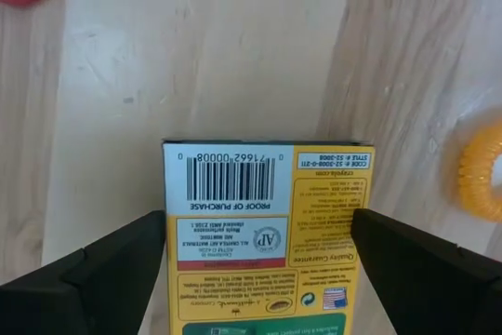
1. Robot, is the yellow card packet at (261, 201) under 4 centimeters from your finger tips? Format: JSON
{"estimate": true}
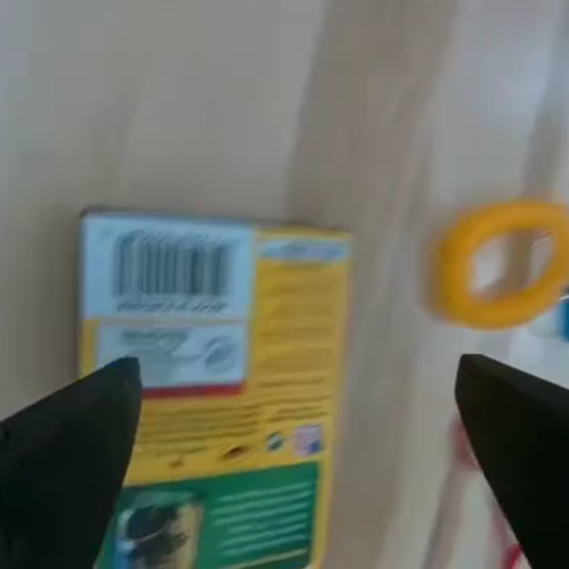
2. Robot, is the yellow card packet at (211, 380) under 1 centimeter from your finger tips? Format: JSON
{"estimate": false}
